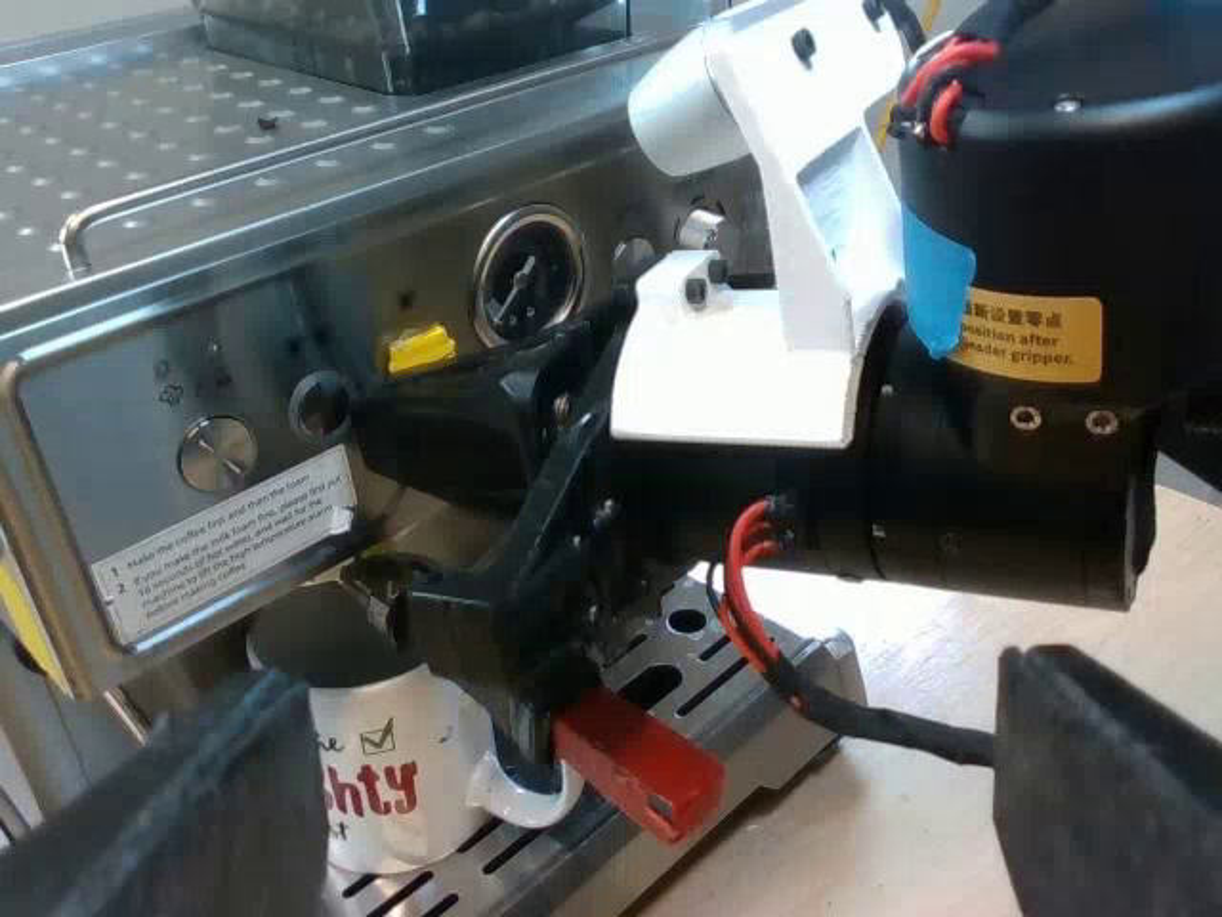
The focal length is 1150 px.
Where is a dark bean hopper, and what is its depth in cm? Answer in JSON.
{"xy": [411, 39], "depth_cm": 35.4}
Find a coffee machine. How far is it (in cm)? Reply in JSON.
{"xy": [172, 249], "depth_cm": 26.3}
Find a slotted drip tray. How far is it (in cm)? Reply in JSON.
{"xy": [716, 660], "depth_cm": 53.2}
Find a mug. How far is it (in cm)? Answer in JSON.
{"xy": [392, 774], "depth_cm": 41.3}
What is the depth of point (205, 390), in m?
0.278
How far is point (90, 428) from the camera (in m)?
0.259
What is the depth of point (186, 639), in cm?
29.7
